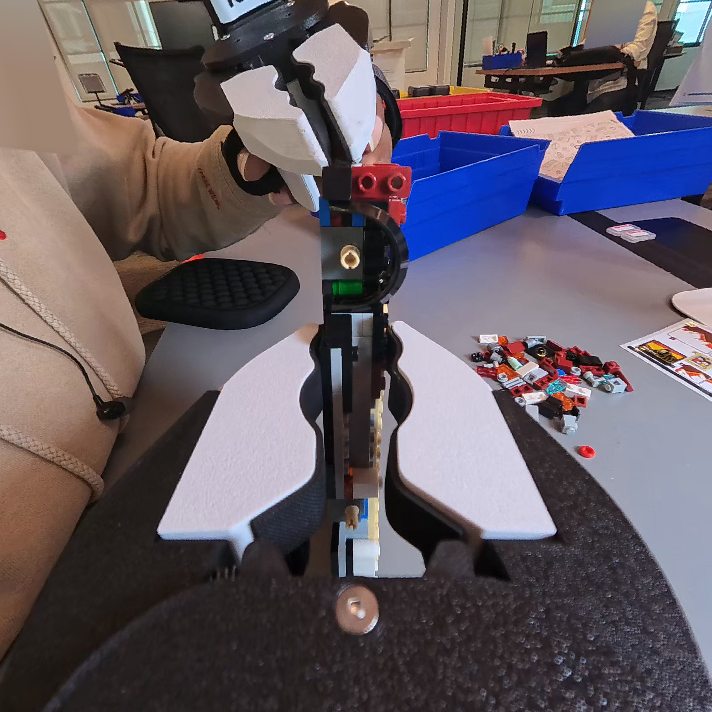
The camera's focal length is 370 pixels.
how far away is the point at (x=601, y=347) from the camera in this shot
Around 12.5 inches.

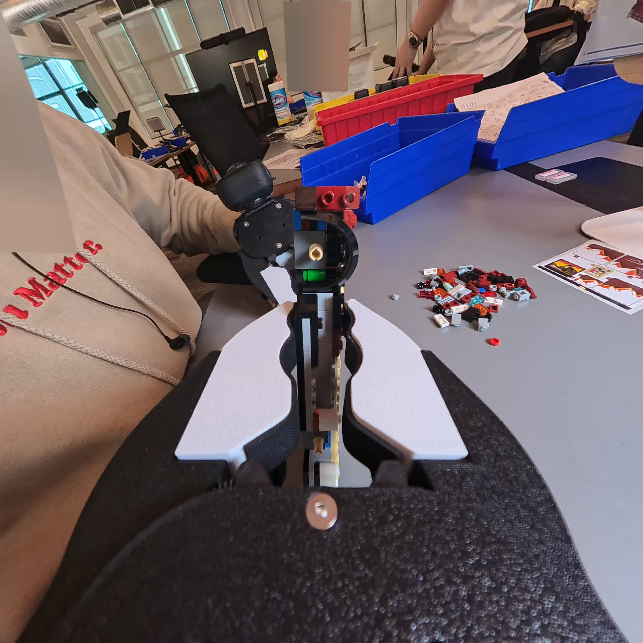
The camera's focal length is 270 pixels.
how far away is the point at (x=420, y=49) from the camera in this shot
Around 136.0 inches.

